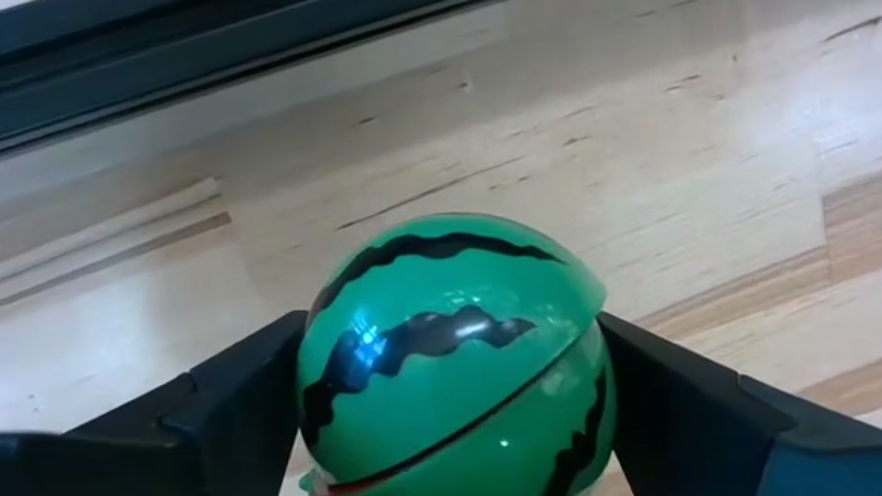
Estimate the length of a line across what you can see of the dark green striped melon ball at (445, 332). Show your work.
Actual size ≈ 3.5 cm
Edge pixels: (416, 220), (470, 429)
Apparent size = √((470 - 416)² + (429 - 220)²) = 216 px
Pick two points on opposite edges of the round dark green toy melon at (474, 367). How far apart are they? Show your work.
Actual size ≈ 5.2 cm
Edge pixels: (299, 367), (610, 367)
Apparent size = 610 - 299 = 311 px
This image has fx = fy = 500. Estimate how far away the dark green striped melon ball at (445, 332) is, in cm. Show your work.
Distance from the camera = focal length × actual size / apparent size = 500 × 3.5 / 216 = 8.1 cm
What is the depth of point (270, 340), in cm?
8.8
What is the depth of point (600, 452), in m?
0.079
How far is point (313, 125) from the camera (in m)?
0.110
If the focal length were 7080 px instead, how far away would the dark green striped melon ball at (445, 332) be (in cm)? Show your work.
Distance from the camera = focal length × actual size / apparent size = 7080 × 3.5 / 216 = 114.7 cm
